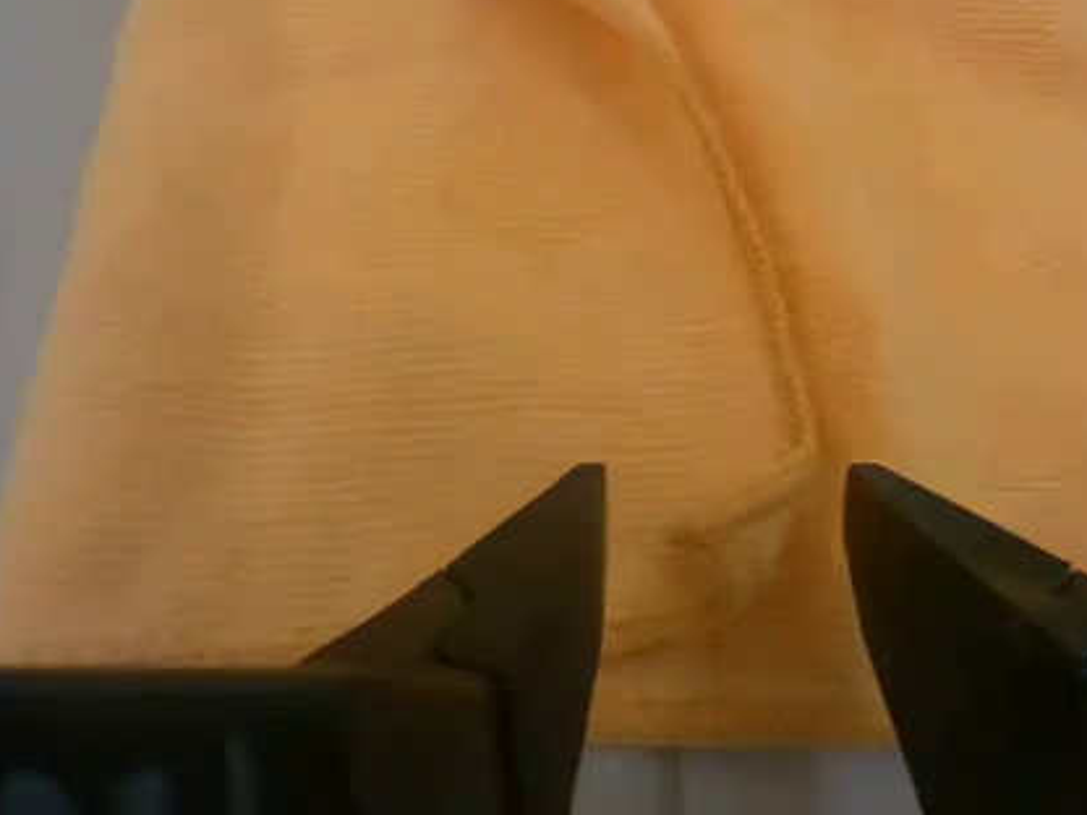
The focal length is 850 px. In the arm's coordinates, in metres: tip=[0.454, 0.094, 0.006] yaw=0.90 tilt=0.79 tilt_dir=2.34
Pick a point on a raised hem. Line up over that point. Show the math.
Raised hem: pixel (787, 385)
Spot straight below the gripper: (704, 520)
Offset right in the image ≈ 0.015 m
Offset up in the image ≈ 0.022 m
Image right, in the arm's axes = (cos(yaw), sin(yaw)) = (cos(0.90), sin(0.90)) = (0.622, 0.783)
Image up, in the arm's axes = (-sin(yaw), cos(yaw)) = (-0.783, 0.622)
Move = offset right · image right + offset up · image up = 0.015 · (0.622, 0.783) + 0.022 · (-0.783, 0.622) = (-0.008, 0.025) m
Target = tip + move = (0.454, 0.094) + (-0.008, 0.025) = (0.446, 0.119) m
Length of the move = √((-0.008)² + 0.025²) = 0.026 m
Lined up already (within 0.02 m)? 0.026 ≥ 0.02, so no
